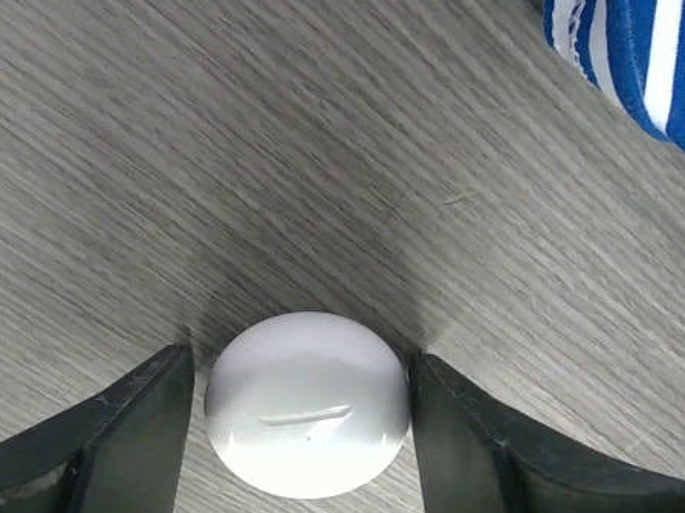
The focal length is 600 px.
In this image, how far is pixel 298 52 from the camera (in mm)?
118

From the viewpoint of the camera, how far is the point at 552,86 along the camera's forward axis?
125mm

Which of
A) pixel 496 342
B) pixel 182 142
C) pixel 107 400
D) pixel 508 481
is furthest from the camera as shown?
pixel 496 342

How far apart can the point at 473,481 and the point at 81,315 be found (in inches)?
3.82

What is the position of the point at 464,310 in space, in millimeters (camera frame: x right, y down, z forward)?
(29, 13, 146)

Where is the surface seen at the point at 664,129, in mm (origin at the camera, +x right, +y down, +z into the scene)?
(59, -23, 113)

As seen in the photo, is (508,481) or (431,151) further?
(431,151)

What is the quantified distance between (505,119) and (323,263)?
0.162ft

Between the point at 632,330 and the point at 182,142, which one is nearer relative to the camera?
the point at 182,142

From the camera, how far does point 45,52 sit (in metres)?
0.115

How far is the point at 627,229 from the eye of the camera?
0.140 metres

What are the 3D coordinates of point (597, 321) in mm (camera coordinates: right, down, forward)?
(62, 16, 150)

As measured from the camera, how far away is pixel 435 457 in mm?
117

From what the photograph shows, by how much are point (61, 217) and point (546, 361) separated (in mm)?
121

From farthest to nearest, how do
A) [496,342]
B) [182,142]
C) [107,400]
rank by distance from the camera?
1. [496,342]
2. [182,142]
3. [107,400]

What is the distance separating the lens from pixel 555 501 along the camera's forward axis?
0.063 metres

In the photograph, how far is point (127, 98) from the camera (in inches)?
4.70

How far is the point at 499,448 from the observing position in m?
0.084

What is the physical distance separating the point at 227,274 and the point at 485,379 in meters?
0.071

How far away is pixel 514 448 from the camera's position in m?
0.084

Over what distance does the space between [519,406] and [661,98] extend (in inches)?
3.35

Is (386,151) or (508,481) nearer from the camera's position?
(508,481)
